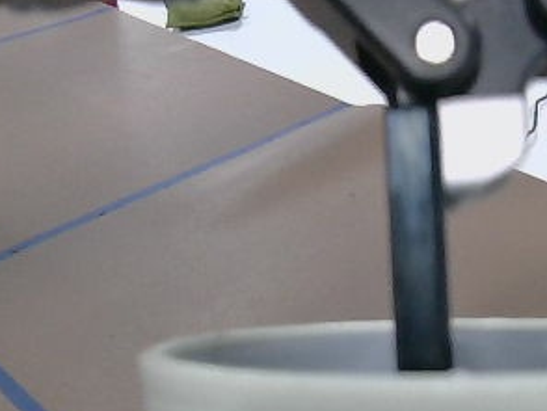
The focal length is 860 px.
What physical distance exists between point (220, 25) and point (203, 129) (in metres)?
0.578

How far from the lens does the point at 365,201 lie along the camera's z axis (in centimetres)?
65.0

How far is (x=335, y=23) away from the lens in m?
0.129

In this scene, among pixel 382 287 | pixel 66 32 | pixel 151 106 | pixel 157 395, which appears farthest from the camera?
pixel 66 32

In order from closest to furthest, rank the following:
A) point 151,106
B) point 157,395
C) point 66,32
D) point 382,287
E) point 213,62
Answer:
point 157,395 → point 382,287 → point 151,106 → point 213,62 → point 66,32

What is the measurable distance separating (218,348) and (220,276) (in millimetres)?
413

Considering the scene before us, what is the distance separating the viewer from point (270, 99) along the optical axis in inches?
32.21

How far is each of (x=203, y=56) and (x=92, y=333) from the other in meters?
0.450

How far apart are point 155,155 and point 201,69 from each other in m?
0.182

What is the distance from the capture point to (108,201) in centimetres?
67.8

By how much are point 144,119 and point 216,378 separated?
0.711 metres

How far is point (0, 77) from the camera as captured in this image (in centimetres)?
90.9

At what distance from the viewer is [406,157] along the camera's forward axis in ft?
0.420

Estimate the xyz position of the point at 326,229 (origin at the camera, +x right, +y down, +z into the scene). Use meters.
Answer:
(0.038, 0.017, 0.621)

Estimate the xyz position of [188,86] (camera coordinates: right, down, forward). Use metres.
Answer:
(-0.080, -0.114, 0.860)

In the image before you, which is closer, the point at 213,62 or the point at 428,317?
the point at 428,317

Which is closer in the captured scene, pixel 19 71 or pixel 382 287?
pixel 382 287

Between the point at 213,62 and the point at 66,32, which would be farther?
the point at 66,32

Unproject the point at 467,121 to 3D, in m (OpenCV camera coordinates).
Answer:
(0.029, -0.012, 0.127)

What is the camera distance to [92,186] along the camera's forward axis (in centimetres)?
70.1

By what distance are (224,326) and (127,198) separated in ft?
0.606

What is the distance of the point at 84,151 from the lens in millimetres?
753

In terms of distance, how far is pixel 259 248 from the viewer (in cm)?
60.6
